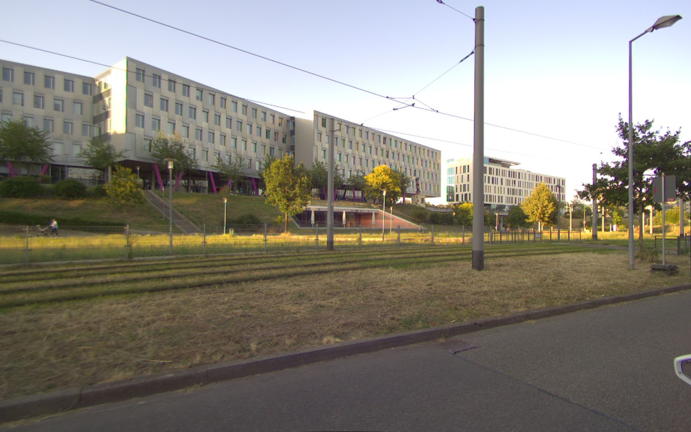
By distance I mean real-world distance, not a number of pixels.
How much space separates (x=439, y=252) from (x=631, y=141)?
7783mm

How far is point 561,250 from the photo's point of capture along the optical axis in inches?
609

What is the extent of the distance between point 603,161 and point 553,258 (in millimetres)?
4836

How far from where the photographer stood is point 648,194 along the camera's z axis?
1086cm

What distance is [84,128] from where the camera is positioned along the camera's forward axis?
70.9 metres

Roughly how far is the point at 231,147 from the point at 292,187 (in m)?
41.2

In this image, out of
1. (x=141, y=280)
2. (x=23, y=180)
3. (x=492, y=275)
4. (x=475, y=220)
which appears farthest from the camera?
(x=23, y=180)

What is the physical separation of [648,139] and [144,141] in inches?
2635

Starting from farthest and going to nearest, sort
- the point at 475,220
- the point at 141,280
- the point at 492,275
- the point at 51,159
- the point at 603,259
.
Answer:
the point at 51,159 > the point at 603,259 > the point at 475,220 > the point at 492,275 > the point at 141,280

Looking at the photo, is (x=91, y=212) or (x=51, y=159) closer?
(x=91, y=212)

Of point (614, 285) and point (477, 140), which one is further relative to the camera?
point (477, 140)

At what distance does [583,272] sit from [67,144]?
3171 inches

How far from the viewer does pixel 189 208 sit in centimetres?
5193

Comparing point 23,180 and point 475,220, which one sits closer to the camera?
point 475,220

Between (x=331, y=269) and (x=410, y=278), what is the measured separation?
2262 mm

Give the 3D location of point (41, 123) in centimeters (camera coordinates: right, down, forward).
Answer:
(-5404, -1605, 6246)

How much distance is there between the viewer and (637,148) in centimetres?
1263

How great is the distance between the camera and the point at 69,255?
13644 mm

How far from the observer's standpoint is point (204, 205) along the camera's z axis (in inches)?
2146

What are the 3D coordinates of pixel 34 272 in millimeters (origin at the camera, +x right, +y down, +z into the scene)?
(-7956, 1316, 8970)

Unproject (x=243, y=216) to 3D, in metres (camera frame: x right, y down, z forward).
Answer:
(-14.93, -0.33, 50.69)

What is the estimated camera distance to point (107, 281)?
7.66 meters

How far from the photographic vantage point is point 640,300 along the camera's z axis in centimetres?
704
